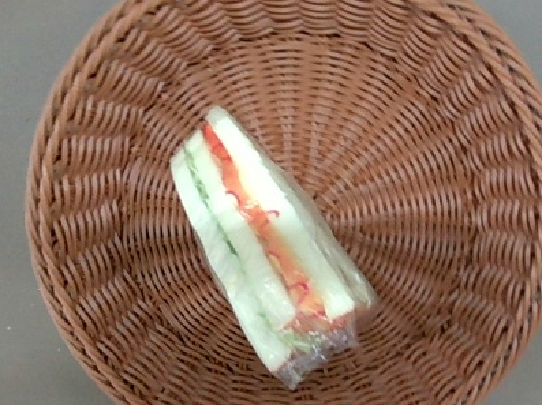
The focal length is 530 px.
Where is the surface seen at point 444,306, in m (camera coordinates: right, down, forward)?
(0.109, 0.065, 0.322)

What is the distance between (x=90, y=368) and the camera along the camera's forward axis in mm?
304

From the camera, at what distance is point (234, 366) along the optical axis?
1.117 ft

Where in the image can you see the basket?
[455, 190]

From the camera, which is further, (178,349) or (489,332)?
(178,349)

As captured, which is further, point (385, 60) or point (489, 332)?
point (385, 60)

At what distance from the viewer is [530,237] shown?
0.278m

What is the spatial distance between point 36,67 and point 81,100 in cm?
7.2

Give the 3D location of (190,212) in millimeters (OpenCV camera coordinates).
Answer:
(-41, 5, 279)

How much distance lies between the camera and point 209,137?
288 mm

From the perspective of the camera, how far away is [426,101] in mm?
313

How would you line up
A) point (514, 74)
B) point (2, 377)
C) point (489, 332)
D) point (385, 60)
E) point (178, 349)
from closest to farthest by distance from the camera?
point (514, 74) < point (489, 332) < point (385, 60) < point (178, 349) < point (2, 377)

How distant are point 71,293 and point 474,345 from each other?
0.234 m

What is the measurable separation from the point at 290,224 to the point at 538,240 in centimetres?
13.7

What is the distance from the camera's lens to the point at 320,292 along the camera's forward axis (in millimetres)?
219

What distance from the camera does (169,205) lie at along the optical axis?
1.072 feet

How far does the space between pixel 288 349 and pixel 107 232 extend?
161 millimetres

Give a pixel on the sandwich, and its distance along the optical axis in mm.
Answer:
(271, 244), 236 mm

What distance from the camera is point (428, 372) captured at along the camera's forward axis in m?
0.307
